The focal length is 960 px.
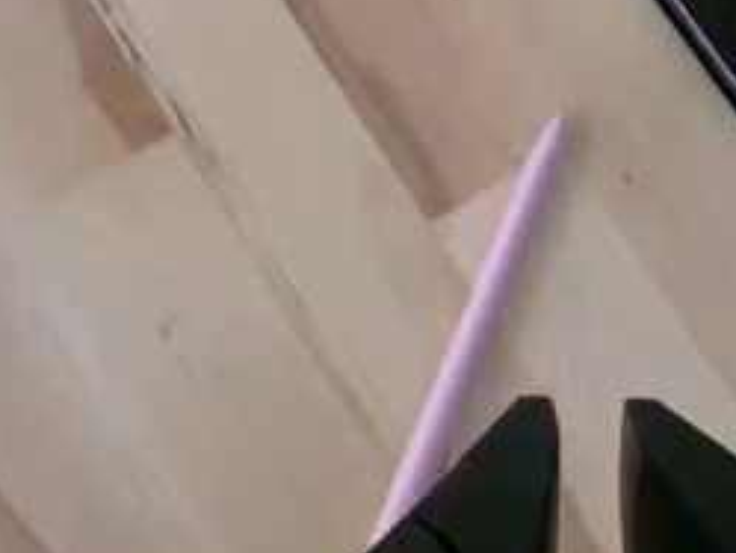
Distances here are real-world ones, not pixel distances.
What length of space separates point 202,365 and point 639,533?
0.571 feet

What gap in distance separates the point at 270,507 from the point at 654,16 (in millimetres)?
174

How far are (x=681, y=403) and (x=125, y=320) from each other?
0.478 feet

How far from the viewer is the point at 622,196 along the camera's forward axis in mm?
261

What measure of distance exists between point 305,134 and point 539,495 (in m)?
0.197

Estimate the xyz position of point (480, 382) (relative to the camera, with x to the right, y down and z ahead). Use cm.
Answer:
(3.0, 2.8, 24.9)

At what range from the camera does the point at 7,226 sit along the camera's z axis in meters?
0.260

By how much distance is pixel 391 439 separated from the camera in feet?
0.807

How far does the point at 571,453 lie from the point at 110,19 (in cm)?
17.1

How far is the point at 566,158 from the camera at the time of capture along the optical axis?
263 mm

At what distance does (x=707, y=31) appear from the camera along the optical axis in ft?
0.830

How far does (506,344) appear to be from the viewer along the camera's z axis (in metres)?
0.251

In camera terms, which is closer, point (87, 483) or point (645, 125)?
point (87, 483)

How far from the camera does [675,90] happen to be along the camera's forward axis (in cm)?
26.8

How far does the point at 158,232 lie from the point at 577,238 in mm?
111

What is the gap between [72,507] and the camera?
0.798 ft

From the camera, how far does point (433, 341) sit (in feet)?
0.826

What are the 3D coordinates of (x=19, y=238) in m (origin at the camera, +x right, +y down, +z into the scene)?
(-0.087, -0.010, 0.259)

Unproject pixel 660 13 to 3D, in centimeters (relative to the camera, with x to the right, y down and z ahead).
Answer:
(8.6, -7.8, 27.3)

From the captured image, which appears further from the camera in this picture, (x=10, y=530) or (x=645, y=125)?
(x=645, y=125)
